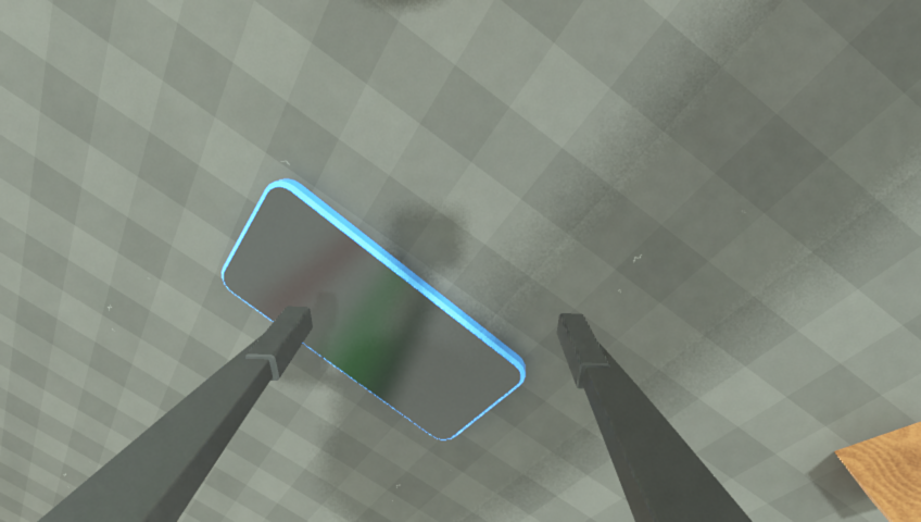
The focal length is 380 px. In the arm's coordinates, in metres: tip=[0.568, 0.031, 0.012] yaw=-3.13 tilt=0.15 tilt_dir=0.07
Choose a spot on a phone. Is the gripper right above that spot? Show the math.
Phone: pixel (369, 312)
Spot straight below the gripper: (453, 274)
Error right in the image ~ -0.040 m
Error up in the image ~ -0.022 m
Image right, in the arm's axes = (cos(yaw), sin(yaw)) = (cos(-3.13), sin(-3.13)) = (-1.000, -0.012)
Image up, in the arm's axes = (-sin(yaw), cos(yaw)) = (0.012, -1.000)
Move = error right * image right + error up * image up = -0.040 * (-1.000, -0.012) + (-0.022) * (0.012, -1.000) = (0.040, 0.022) m
Target = tip + move = (0.568, 0.031) + (0.040, 0.022) = (0.608, 0.053) m
Length of the move = sqrt(0.040**2 + 0.022**2) = 0.046 m
Lined up (within 0.02 m)? 0.046 >= 0.02, so no
